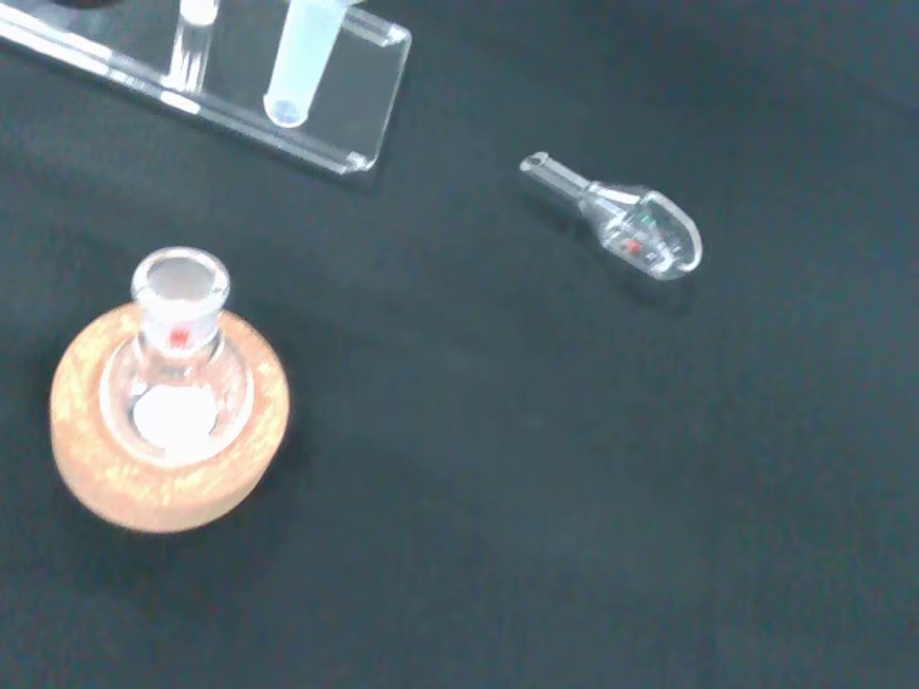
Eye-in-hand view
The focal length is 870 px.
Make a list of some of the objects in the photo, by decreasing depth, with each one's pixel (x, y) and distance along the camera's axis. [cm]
clear glass adapter: [641, 226], 47.0 cm
clear glass vial: [177, 392], 30.0 cm
round cork ring: [119, 488], 29.3 cm

